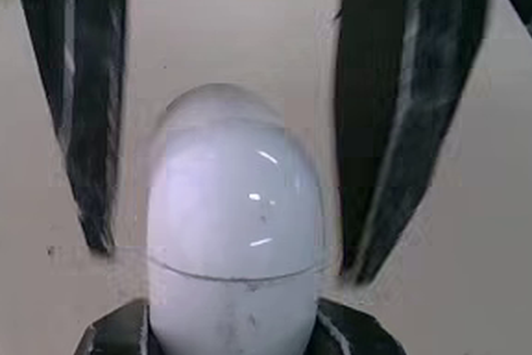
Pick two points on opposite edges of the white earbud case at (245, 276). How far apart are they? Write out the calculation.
Actual size ≈ 1.9 cm
Edge pixels: (146, 276), (322, 276)
Size in the image = 322 - 146 = 176 px
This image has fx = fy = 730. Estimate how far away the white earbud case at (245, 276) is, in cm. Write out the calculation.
Distance = focal length × actual size / size in the image = 730 × 1.9 / 176 = 7.9 cm
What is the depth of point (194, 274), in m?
0.075
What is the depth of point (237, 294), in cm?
7.5
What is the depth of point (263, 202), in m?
0.076
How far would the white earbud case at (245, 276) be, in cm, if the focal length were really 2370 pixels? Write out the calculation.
Distance = focal length × actual size / size in the image = 2370 × 1.9 / 176 = 25.6 cm
